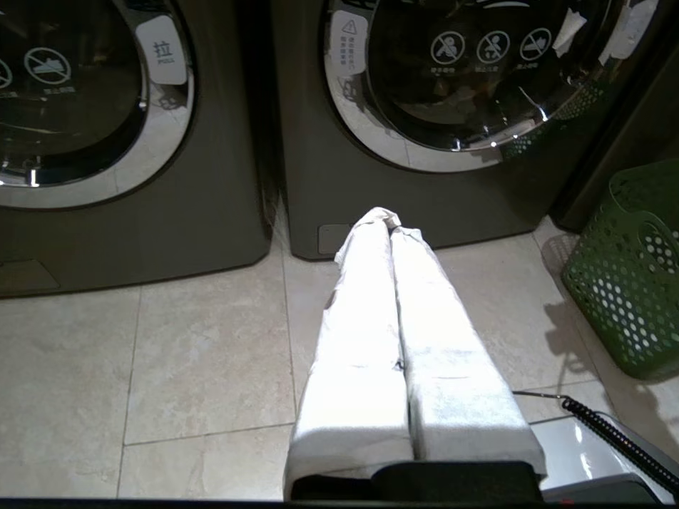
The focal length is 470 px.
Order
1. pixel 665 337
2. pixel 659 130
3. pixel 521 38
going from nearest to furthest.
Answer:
pixel 521 38 → pixel 665 337 → pixel 659 130

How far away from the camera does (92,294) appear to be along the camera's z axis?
110.7 centimetres

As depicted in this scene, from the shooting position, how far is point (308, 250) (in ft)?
3.740

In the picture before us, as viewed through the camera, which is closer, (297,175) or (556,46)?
(556,46)

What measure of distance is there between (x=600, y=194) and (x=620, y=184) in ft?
0.580

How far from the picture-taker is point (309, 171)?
914 mm

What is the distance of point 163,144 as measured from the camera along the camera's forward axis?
782mm

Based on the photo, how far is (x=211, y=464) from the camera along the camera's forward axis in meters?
0.901

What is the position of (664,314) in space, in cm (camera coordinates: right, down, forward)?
(61.1, 11.3, 85.0)

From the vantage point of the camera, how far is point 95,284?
107.6cm

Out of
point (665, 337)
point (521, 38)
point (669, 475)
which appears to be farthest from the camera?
point (665, 337)

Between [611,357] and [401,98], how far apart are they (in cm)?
76.1

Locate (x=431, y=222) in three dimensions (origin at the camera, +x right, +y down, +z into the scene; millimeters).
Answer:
(221, -79, 1101)

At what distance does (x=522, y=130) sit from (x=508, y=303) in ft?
1.408

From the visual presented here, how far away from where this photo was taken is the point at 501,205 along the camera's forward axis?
1.108 m

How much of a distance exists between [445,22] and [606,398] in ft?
2.756

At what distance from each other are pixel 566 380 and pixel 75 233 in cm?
108.4

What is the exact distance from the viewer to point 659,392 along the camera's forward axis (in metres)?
1.001

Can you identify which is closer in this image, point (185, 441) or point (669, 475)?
point (669, 475)

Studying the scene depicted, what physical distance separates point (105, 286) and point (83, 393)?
0.250 m

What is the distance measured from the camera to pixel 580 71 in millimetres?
824

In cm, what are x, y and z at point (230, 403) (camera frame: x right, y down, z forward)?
(-22.7, 31.1, 97.0)
